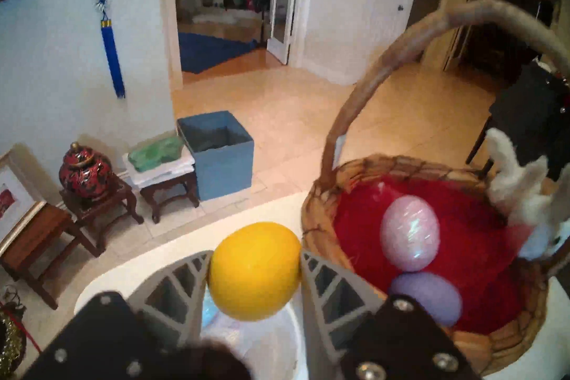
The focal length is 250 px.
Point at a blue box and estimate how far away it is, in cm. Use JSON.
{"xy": [222, 157], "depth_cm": 127.9}
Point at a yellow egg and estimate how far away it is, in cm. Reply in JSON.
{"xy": [254, 269], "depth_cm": 10.0}
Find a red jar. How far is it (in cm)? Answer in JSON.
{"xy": [85, 171], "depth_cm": 93.7}
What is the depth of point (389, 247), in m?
0.171
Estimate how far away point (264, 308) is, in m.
0.105
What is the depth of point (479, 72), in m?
3.909
